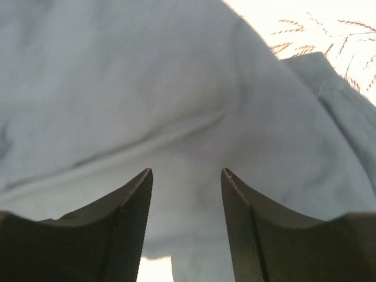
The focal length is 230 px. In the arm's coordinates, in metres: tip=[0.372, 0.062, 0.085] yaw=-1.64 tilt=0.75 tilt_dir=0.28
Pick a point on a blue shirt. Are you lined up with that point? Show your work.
Blue shirt: at (153, 88)
Where the gripper would land if it went straight down: (210, 150)
Gap right in the picture: about -0.056 m
Gap up in the picture: about 0.058 m
Picture right, in the arm's axes = (cos(yaw), sin(yaw)) = (cos(-1.64), sin(-1.64)) = (-0.069, -0.998)
Picture up, in the arm's axes = (-sin(yaw), cos(yaw)) = (0.998, -0.069)
Move = gap right * picture right + gap up * picture up = -0.056 * (-0.069, -0.998) + 0.058 * (0.998, -0.069) = (0.062, 0.052) m
New position = tip + move = (0.372, 0.062) + (0.062, 0.052) = (0.434, 0.114) m
Distance to move = sqrt(0.062^2 + 0.052^2) = 0.081 m
Lined up (within 0.02 m)? 0.081 >= 0.02, so no
